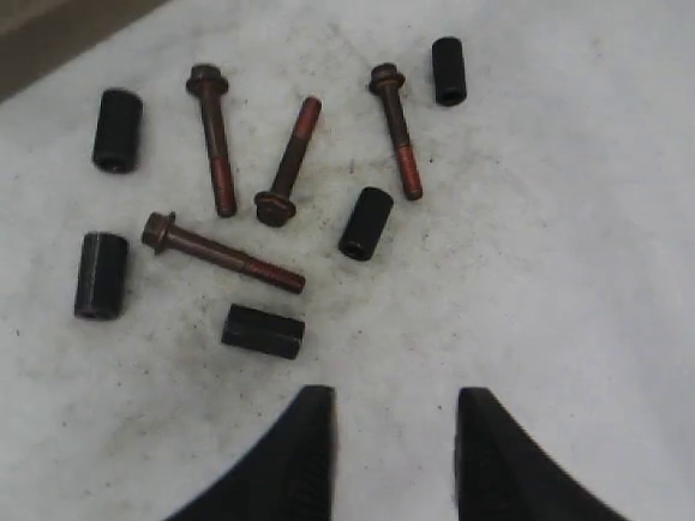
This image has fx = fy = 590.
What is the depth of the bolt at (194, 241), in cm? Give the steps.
Physical size ≈ 6.4 cm
Edge pixels: (144, 227), (284, 268)
Size in pixels = √((284 − 144)² + (268 − 227)²) = 146 px
Distance = focal length × physical size ÷ size in pixels = 590 × 6.4 ÷ 146 = 25.9 cm
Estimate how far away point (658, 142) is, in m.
0.381
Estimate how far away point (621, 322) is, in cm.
32.8
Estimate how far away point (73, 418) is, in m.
0.238
